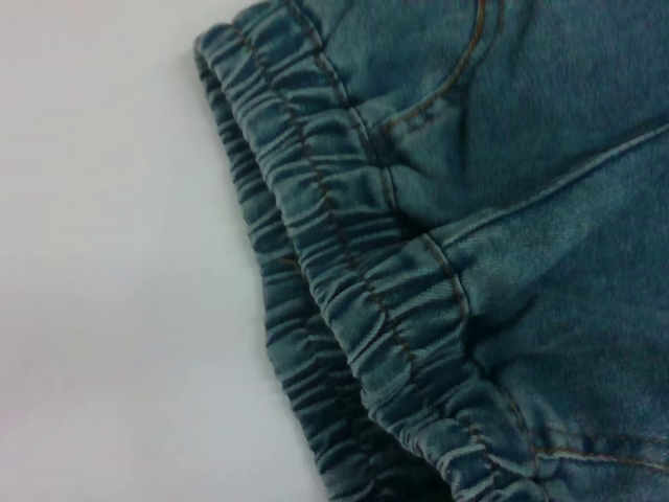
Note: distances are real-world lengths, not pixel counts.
d(point (478, 276), point (521, 233)): 2.2 centimetres
point (145, 68) to point (489, 213) straight line: 14.7 centimetres
depth to point (397, 413): 20.6 centimetres
dist point (320, 271) to point (397, 413): 5.4 centimetres
